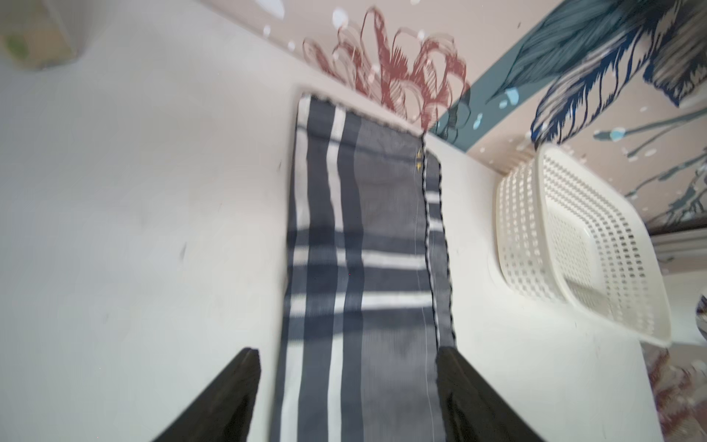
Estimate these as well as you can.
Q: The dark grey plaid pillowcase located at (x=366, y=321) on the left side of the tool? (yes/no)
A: no
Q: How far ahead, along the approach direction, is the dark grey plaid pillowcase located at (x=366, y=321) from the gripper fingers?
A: approx. 12.6 cm
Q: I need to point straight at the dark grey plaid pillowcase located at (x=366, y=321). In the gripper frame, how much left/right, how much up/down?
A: 1.8 cm right, then 12.4 cm down
